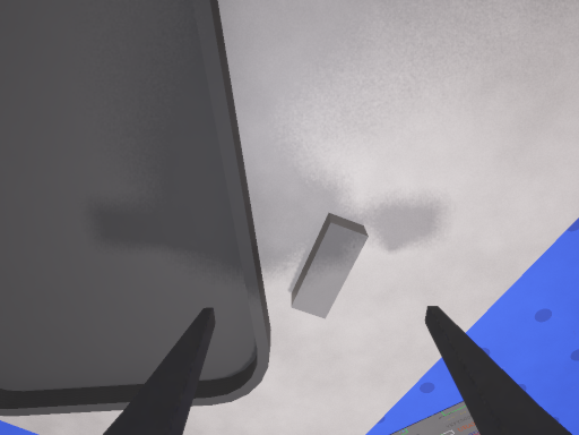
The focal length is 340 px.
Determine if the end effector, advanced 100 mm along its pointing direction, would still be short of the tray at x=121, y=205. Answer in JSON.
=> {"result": false}
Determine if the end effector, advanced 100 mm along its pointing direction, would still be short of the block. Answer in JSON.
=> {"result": false}
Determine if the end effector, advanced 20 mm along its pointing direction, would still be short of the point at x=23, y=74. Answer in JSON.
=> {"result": true}
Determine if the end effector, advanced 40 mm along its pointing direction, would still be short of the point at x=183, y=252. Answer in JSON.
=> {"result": true}
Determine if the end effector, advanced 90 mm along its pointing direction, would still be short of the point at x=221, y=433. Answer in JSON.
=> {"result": false}
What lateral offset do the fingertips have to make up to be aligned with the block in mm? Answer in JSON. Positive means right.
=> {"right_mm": 7}
